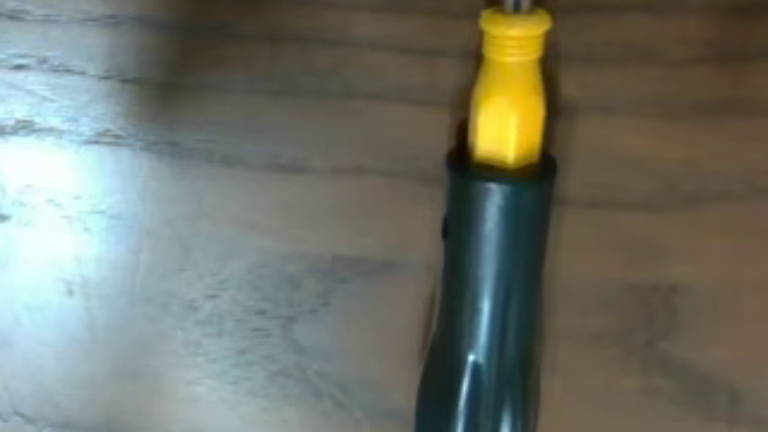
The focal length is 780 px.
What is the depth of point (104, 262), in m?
0.148
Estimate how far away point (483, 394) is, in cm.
14.0
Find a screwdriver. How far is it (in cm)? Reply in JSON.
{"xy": [476, 399], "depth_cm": 14.1}
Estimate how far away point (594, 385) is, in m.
0.161
